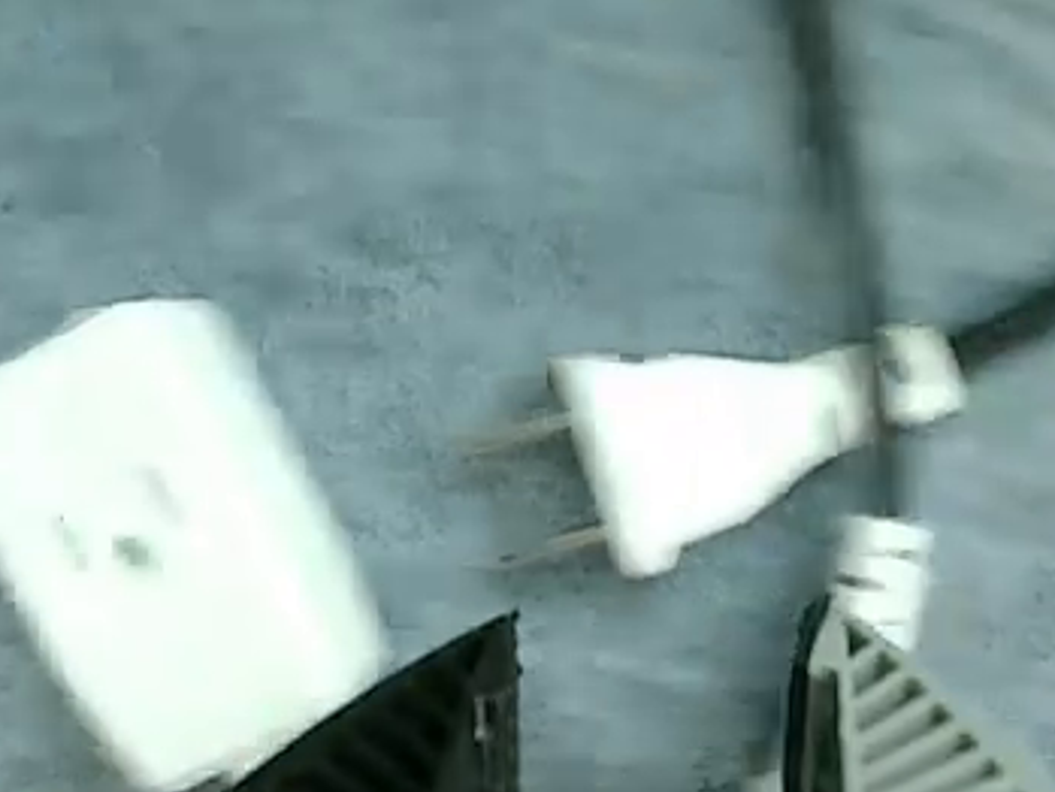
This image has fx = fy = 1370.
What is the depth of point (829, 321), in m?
0.138
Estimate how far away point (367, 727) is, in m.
0.113
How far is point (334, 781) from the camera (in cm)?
10.7
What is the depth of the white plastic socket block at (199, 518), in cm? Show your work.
Physical span ~ 3.3 cm
Edge pixels: (22, 623), (304, 457)
Span in the image = sqrt((304 - 22)**2 + (623 - 457)**2) = 327 px
Depth = focal length * physical span / span in the image = 1370 * 3.3 / 327 = 13.8 cm
